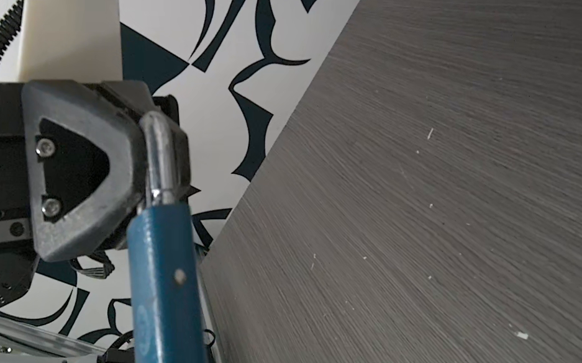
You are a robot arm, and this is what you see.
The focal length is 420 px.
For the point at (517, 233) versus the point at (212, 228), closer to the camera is the point at (517, 233).
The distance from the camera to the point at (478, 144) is 381 millimeters.
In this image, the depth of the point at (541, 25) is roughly 385 millimeters.
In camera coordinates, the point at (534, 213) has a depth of 329 millimeters.
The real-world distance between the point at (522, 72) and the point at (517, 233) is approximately 124 millimeters.
